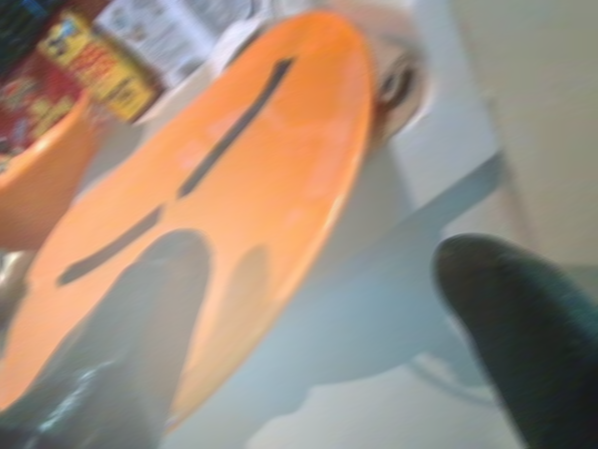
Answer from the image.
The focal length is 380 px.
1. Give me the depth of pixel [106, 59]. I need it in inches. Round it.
17 inches or so.
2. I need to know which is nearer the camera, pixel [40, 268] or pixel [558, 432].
Pixel [558, 432], I think.
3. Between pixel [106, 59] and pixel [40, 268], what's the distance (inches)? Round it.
Approximately 11 inches.
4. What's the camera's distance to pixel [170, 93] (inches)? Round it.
Close to 17 inches.
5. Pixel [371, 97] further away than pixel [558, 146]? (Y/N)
N
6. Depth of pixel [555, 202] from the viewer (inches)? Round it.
Roughly 7 inches from the viewpoint.
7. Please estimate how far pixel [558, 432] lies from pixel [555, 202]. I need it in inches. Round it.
~5 inches
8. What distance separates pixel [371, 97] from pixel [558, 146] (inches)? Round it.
Around 3 inches.
